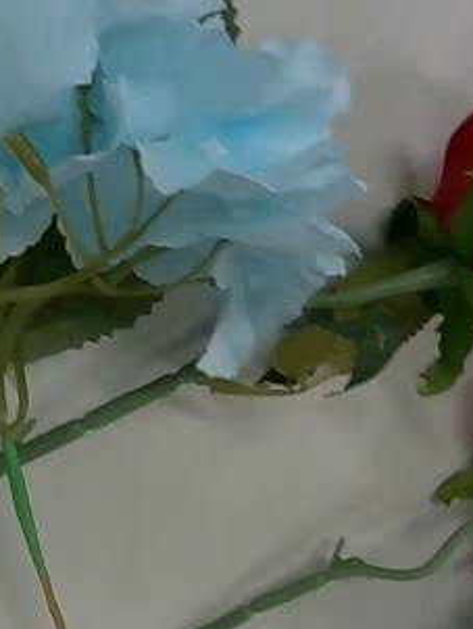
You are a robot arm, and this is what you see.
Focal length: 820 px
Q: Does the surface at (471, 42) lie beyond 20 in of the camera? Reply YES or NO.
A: NO
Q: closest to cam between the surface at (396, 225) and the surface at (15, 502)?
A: The surface at (15, 502)
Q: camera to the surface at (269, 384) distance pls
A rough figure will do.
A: 10 in
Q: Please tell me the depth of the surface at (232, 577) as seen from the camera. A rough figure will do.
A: 11 in
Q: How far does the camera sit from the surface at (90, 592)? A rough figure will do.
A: 10 in
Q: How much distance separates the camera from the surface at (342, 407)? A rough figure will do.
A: 12 in
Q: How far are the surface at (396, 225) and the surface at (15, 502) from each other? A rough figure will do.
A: 6 in
